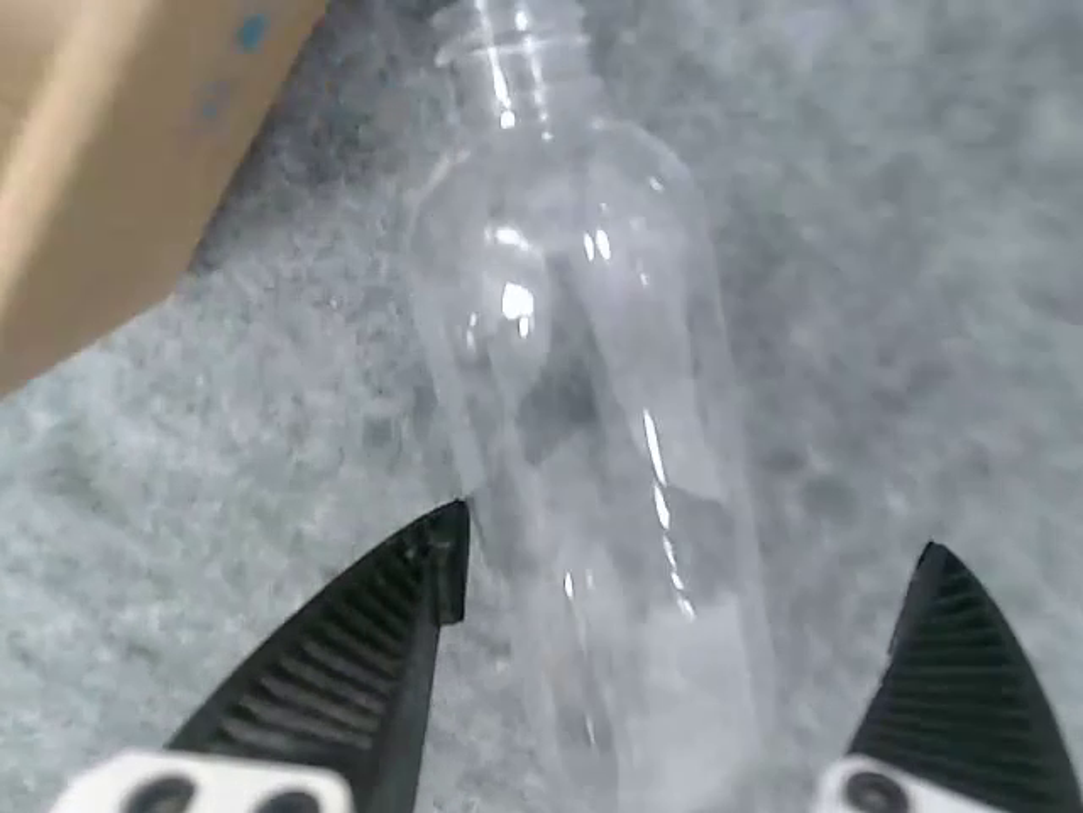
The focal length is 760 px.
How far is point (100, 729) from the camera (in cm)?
16.3
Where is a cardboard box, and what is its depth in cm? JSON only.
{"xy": [137, 100], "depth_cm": 7.4}
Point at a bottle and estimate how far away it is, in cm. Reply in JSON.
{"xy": [615, 464], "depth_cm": 12.7}
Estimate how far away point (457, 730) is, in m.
0.162
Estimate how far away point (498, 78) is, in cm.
11.5
